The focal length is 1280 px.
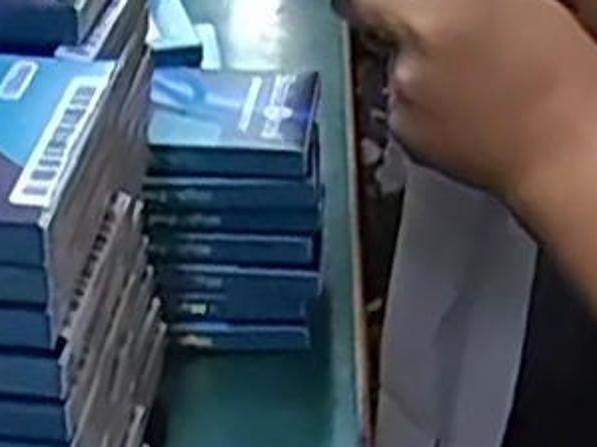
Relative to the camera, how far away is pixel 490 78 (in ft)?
1.590

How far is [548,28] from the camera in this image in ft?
1.613

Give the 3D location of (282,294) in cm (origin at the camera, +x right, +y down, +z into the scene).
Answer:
(-0.7, 2.9, 52.6)

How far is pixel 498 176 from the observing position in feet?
1.629

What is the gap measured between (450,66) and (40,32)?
17.6 centimetres

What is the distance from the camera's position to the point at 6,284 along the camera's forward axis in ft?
0.974

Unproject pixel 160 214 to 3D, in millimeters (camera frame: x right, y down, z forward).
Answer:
(-55, -4, 508)

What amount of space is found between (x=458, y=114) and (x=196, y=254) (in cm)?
11.8

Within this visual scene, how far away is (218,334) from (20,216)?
0.811ft

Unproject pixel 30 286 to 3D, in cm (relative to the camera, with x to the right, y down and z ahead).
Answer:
(-6.3, 1.5, 29.8)

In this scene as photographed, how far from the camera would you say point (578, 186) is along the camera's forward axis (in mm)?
479

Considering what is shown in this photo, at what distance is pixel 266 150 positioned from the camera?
1.612 ft

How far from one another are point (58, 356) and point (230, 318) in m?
0.222

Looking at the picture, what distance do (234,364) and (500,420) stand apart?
8.46 inches

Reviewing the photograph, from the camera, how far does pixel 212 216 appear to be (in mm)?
508

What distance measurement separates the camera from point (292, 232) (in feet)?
1.673

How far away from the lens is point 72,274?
317mm

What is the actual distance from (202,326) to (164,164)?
0.075m
